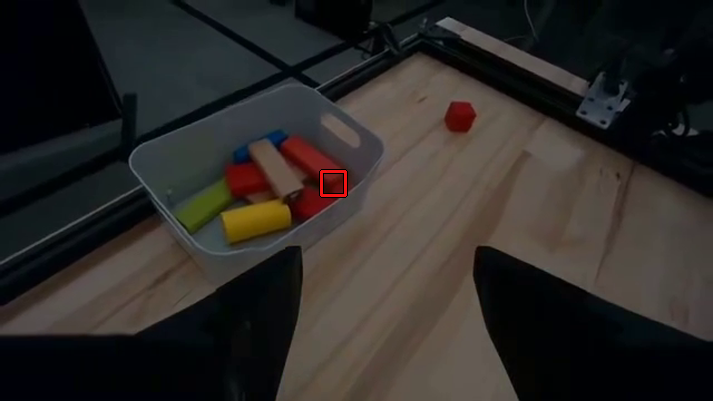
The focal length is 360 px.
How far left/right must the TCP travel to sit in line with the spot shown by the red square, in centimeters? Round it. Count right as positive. -4
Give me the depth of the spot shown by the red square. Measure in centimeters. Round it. 37
